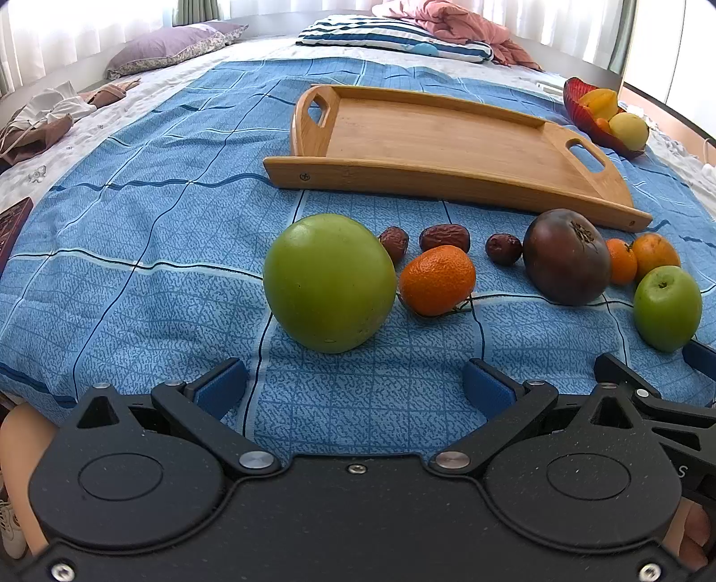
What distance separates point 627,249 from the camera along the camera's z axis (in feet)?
0.623

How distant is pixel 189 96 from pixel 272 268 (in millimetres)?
501

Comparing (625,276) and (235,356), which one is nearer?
(235,356)

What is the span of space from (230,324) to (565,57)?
2070 mm

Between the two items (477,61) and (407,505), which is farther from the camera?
(477,61)

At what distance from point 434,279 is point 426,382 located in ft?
0.158

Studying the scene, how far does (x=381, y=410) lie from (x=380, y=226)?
0.126m

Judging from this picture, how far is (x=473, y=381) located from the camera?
0.421 ft

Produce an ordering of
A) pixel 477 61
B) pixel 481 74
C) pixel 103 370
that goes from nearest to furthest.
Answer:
pixel 103 370 < pixel 481 74 < pixel 477 61

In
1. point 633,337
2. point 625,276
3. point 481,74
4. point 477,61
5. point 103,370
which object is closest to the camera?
point 103,370

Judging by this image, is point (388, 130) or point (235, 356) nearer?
point (235, 356)

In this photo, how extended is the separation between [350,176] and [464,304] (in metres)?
0.130

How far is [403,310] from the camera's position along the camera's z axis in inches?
6.73

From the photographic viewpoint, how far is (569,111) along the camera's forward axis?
19.97 inches

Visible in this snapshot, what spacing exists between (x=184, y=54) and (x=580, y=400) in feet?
4.638

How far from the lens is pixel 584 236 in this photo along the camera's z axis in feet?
0.556

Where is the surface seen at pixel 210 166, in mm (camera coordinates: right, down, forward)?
(-138, -109, 283)

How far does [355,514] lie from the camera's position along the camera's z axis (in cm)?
4.6

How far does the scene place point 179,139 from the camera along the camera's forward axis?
32.2 cm

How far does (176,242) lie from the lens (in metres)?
0.200

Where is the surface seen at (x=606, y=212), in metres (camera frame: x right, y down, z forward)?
(0.237, -0.065, 0.245)

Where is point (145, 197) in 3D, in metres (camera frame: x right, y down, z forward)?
(-0.182, -0.073, 0.241)

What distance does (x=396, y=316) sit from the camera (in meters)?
0.168
